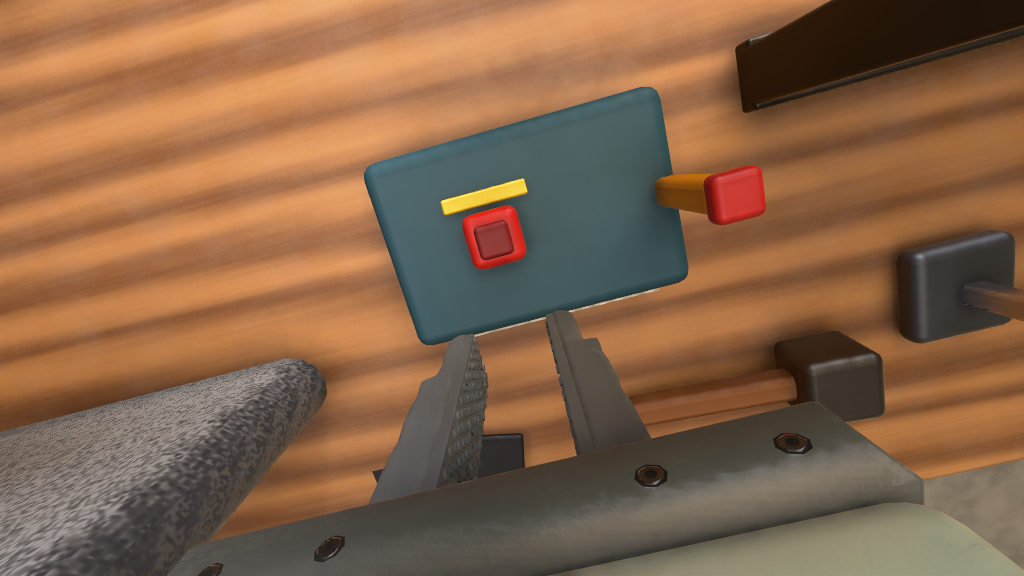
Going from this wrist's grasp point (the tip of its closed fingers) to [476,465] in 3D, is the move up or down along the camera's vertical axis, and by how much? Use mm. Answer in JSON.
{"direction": "down", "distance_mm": 27}

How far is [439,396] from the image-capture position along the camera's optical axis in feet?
0.426

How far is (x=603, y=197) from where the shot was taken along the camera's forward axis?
1.099 ft

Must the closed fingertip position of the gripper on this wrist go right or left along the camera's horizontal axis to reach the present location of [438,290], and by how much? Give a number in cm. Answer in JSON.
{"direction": "left", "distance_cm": 6.3}

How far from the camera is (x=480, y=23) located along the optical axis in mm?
384

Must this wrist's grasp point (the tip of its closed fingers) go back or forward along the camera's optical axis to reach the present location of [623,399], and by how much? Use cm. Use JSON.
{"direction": "back", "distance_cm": 8.1}

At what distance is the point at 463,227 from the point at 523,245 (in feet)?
0.158

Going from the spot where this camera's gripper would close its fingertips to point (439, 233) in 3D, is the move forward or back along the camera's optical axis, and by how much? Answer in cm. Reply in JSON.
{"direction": "forward", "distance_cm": 15.8}

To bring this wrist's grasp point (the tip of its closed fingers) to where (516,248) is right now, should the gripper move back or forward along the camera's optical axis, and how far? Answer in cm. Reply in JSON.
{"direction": "forward", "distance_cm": 14.3}

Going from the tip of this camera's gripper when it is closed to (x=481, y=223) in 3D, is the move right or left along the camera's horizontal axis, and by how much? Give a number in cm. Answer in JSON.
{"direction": "left", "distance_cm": 2.5}

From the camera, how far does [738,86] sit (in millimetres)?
398

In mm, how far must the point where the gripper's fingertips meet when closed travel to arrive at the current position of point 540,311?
177

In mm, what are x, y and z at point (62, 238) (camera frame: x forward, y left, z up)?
(432, 455, 50)

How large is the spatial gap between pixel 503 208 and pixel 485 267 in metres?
0.048

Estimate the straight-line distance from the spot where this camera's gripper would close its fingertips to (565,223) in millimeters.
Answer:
179

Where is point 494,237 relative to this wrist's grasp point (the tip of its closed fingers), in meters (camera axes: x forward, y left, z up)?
(0.133, 0.015, 0.064)

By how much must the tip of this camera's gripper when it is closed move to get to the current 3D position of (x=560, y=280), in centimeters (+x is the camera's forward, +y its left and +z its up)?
(16.8, -3.8, 3.2)

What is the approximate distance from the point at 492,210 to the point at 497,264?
42 mm

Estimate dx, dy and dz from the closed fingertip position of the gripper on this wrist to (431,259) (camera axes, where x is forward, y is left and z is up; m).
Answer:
(0.163, 0.067, 0.049)

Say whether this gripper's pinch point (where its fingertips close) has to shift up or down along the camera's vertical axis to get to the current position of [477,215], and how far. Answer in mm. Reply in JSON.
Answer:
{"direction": "up", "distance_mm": 81}
